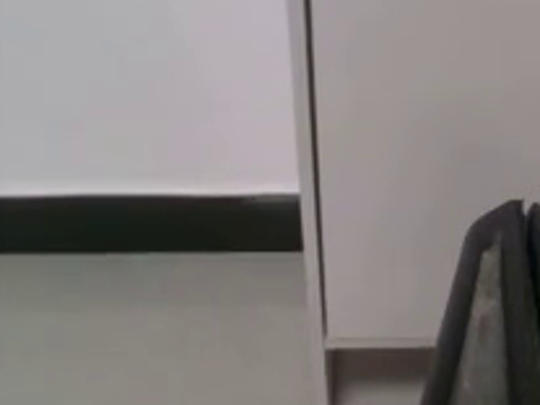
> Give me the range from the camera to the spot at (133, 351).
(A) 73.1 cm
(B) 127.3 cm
(A) 73.1 cm
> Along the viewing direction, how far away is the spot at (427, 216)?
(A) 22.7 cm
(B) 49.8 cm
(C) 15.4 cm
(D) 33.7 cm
(B) 49.8 cm
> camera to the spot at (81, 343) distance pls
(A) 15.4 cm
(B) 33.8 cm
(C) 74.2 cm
(C) 74.2 cm
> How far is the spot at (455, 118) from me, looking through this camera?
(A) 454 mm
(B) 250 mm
(A) 454 mm
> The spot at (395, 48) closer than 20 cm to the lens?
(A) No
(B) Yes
(A) No
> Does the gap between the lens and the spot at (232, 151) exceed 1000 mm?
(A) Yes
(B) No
(B) No
